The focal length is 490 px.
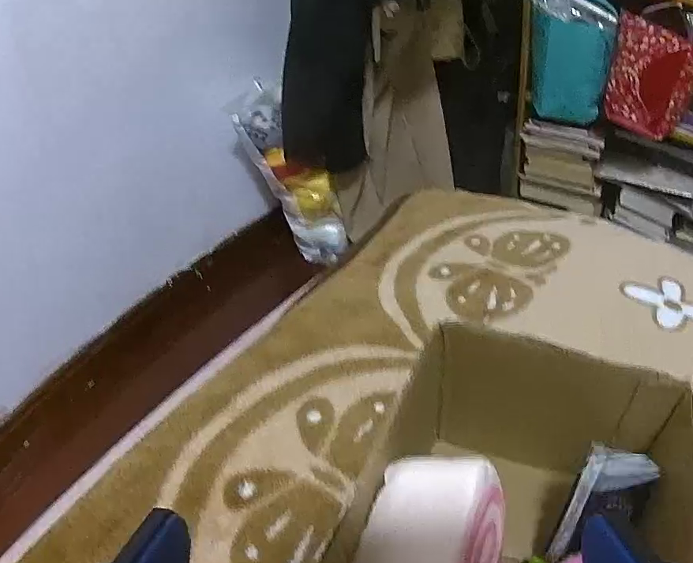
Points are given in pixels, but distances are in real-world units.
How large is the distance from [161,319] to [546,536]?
1.088 meters

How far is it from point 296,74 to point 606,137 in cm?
73.8

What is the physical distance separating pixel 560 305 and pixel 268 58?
40.53 inches

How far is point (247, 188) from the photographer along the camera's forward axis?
1.276 meters

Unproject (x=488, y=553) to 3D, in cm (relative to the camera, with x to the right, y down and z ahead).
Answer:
(5.8, 11.0, 17.1)

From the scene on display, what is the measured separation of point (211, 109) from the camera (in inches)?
43.15

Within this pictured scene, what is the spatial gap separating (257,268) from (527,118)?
81.6 centimetres

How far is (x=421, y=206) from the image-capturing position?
0.639 m

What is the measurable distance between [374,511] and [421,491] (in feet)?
0.073

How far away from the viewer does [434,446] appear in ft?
1.004

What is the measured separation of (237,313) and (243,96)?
55.0 centimetres

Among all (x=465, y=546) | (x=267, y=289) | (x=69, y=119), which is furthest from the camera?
(x=267, y=289)

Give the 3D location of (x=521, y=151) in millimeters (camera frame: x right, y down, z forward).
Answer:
(414, -332, 1109)

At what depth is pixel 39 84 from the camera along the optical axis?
760mm

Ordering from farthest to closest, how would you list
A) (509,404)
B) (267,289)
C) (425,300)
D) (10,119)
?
(267,289)
(10,119)
(425,300)
(509,404)

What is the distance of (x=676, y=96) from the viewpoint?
2.584ft

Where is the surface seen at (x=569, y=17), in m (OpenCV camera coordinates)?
(0.439, -0.578, 0.836)

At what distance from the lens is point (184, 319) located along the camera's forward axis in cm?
121.7

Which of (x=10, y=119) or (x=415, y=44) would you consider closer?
(x=10, y=119)

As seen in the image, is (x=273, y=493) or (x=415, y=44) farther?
(x=415, y=44)

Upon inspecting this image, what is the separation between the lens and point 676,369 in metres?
0.338

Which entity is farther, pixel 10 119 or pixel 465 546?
pixel 10 119

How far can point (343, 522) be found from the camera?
0.546 feet
